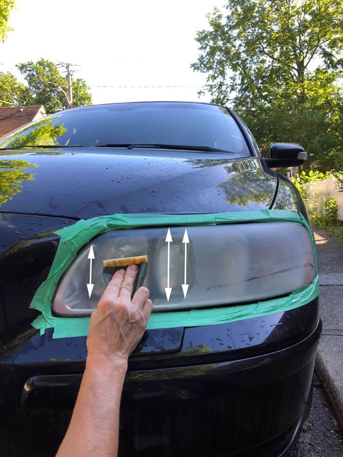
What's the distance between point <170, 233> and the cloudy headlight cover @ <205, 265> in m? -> about 0.099 meters
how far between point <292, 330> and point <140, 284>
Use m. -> about 0.319 meters
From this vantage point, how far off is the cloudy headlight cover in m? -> about 1.121 meters
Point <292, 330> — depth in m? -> about 1.106 meters
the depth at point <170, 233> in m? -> about 1.105 meters
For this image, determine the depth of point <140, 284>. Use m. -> about 1.082 meters
